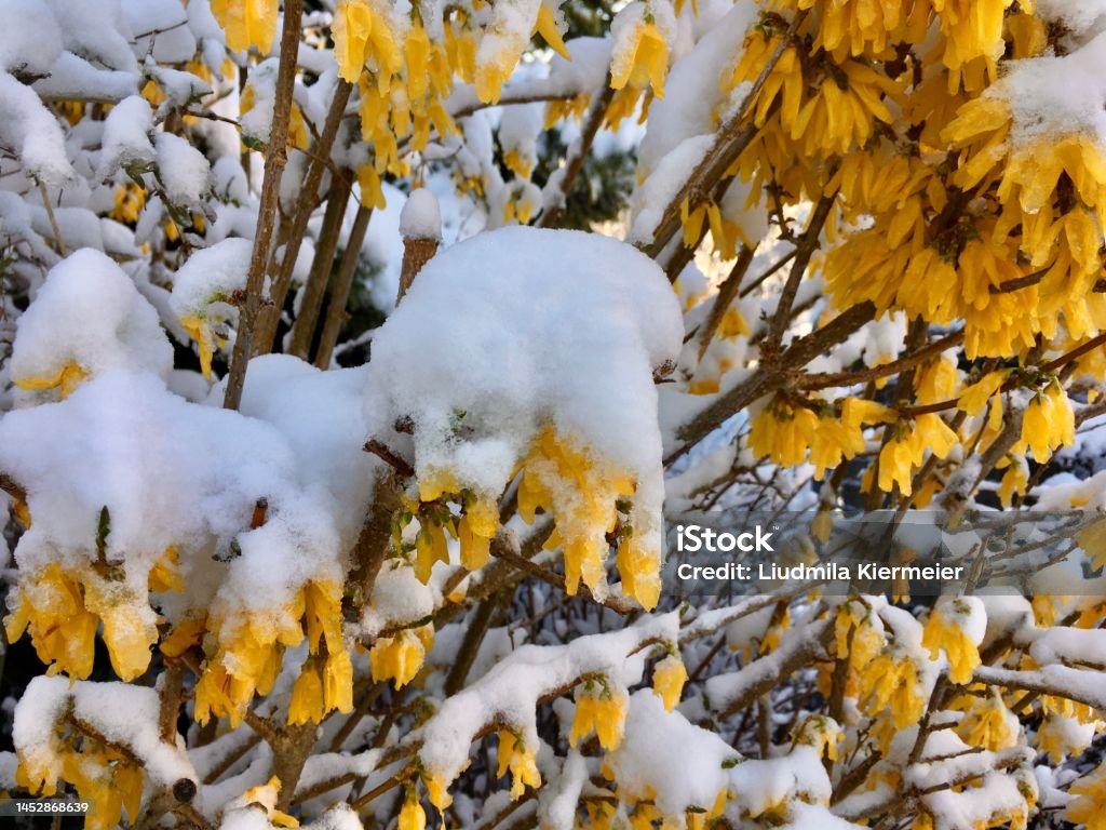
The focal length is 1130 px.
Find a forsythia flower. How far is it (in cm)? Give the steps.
Position in the image: (914, 452)
Opposite edges: (879, 485), (945, 423)
Size in pixels = √((945 - 879)² + (485 - 423)²) = 91 px
Actual size ≈ 3.6 cm
Depth = focal length · actual size / size in pixels = 1130 · 3.6 / 91 = 44.7 cm
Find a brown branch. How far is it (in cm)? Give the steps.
Position in the image: (301, 219)
Opposite edges: (258, 352), (301, 0)
Size in pixels = √((301 - 258)² + (352 - 0)²) = 355 px
Actual size ≈ 14.0 cm
Depth = focal length · actual size / size in pixels = 1130 · 14.0 / 355 = 44.6 cm
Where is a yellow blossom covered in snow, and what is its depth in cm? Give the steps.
Position in the image: (953, 638)
Opposite edges: (943, 599), (963, 682)
Size in pixels = √((963 - 943)² + (682 - 599)²) = 85 px
Actual size ≈ 3.7 cm
Depth = focal length · actual size / size in pixels = 1130 · 3.7 / 85 = 49.2 cm
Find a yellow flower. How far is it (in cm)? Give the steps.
Position in the image: (55, 620)
Opposite edges: (34, 574), (82, 679)
Size in pixels = √((82 - 34)² + (679 - 574)²) = 115 px
Actual size ≈ 3.1 cm
Depth = focal length · actual size / size in pixels = 1130 · 3.1 / 115 = 30.5 cm
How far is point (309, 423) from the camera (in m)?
0.340
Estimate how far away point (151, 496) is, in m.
0.306
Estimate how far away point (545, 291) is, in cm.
31.4
